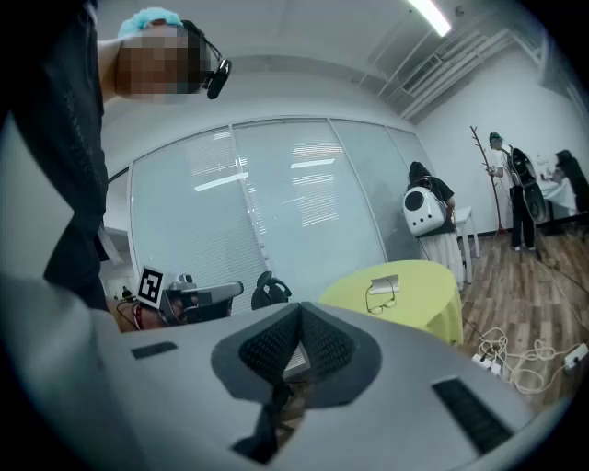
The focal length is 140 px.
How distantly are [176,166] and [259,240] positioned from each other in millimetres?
1028

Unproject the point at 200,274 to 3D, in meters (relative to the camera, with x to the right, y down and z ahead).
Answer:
(-0.704, 0.305, 0.872)

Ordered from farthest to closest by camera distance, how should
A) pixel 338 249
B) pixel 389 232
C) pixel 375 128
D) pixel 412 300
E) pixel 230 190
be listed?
pixel 375 128 > pixel 389 232 > pixel 338 249 > pixel 230 190 > pixel 412 300

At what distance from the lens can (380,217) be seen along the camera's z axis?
1328 mm

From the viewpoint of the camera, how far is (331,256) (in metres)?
1.151

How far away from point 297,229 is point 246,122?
116.6cm

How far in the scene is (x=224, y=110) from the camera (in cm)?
108.8

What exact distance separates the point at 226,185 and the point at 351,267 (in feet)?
4.164

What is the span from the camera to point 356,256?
3.983 ft

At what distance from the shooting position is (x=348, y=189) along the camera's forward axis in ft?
4.188

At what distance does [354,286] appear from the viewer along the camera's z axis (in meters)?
0.872

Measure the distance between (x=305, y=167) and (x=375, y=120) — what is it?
60.55 inches

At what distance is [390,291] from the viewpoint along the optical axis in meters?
0.605

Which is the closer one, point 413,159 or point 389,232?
point 389,232

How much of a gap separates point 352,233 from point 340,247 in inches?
7.50

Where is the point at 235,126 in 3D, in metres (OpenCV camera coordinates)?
(-0.598, -1.035, 1.090)

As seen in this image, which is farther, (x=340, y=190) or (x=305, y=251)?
(x=340, y=190)

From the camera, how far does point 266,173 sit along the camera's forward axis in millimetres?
1101

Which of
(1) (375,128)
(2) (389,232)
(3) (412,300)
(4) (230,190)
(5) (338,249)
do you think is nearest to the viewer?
(3) (412,300)

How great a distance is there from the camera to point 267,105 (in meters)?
1.193

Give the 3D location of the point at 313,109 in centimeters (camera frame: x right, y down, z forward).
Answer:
(19.4, -143.8, 130.4)

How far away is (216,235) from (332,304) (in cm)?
91.5

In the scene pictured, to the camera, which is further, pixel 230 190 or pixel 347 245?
pixel 347 245
